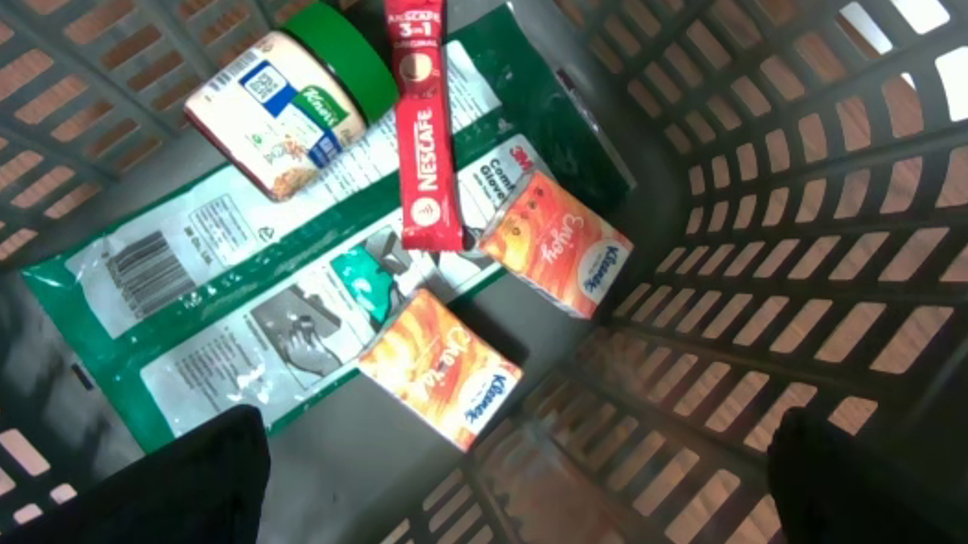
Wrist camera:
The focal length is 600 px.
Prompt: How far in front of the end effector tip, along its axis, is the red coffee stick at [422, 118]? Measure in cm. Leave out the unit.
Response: 26.0

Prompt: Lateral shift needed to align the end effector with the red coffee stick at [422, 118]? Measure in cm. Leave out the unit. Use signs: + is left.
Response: 5.2

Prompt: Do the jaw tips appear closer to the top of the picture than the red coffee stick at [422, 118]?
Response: no

